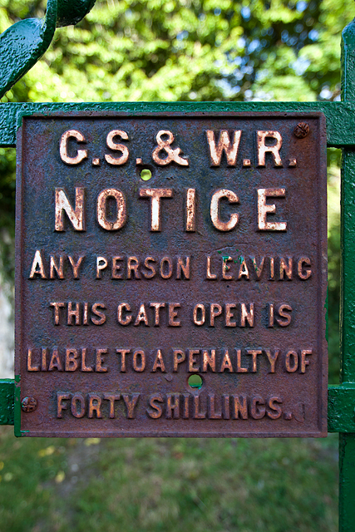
Operator: How far is pixel [154, 204] to pixel [115, 391]? I need it in cm. A rough figure will do.
Robot: Pixel [154, 204] and pixel [115, 391] are 19 centimeters apart.
Operator: Estimate the camera's range to the cast iron notice plate. I need it in cm. A rough figure will do.
Robot: The cast iron notice plate lies at roughly 36 centimeters from the camera.
Operator: What depth does the camera see pixel [154, 204] at? I need it in cm. A rough figure will do.
Robot: Pixel [154, 204] appears at a camera distance of 36 centimeters.
Operator: What is the distance between the cast iron notice plate @ [170, 274] and pixel [261, 286], measured point to point? I need it in cm. A rough figure will do.
Robot: From the cast iron notice plate @ [170, 274] to pixel [261, 286] it is 9 centimeters.
Operator: At what distance from the camera does pixel [178, 285] appear? I need it in cm. A rough figure will do.
Robot: The distance between the lens and pixel [178, 285] is 37 centimeters.
Operator: Camera distance of pixel [115, 391]? I need it in cm. A rough figure will do.
Robot: Looking through the camera, pixel [115, 391] is about 37 centimeters away.
